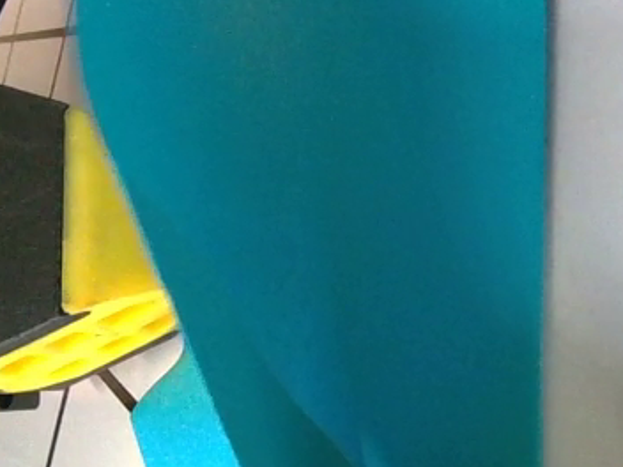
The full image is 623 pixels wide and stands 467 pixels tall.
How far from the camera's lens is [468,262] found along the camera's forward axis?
3.80 inches

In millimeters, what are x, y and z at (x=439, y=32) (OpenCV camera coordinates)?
(19, -30, 108)

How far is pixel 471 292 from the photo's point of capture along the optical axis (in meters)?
0.095

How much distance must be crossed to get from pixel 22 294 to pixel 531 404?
0.255 ft

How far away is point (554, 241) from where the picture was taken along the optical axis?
0.288 feet

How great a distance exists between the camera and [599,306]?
81 millimetres

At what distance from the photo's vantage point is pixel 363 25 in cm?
11.7

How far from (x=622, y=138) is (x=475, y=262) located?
24 mm

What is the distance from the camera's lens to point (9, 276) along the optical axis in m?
0.110

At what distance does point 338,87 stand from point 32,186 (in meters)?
0.053

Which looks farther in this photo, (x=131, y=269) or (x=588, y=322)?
(x=131, y=269)

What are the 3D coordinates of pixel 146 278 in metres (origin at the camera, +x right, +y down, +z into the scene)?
(-0.027, 0.008, 0.115)

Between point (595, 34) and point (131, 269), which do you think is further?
point (131, 269)

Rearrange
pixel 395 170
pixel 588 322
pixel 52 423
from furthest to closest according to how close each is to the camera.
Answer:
pixel 52 423 > pixel 395 170 > pixel 588 322

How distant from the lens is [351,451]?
10.2 cm

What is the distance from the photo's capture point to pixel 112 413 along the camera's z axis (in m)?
0.182

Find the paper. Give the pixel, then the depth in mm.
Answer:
(377, 199), 110 mm

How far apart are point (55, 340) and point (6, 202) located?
0.025 m
